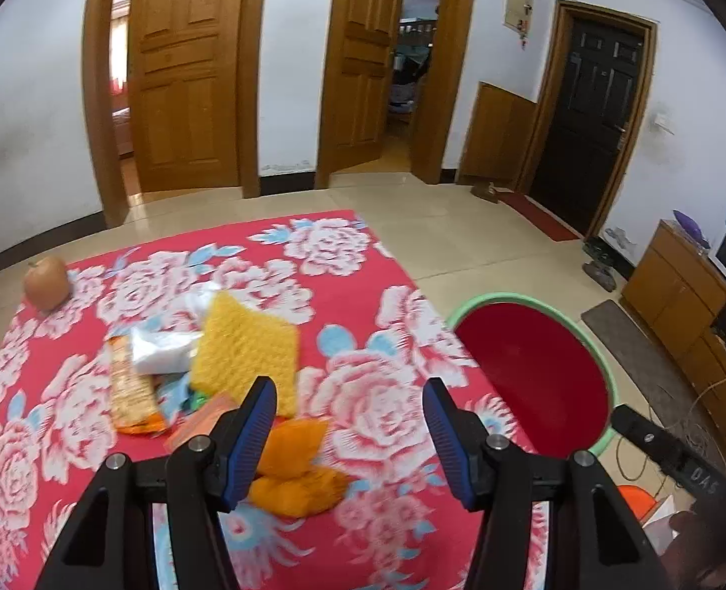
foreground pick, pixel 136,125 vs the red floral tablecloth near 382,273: the red floral tablecloth near 382,273
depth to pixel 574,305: 131.1 cm
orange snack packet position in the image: 132,398
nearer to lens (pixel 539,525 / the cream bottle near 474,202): no cream bottle in this image
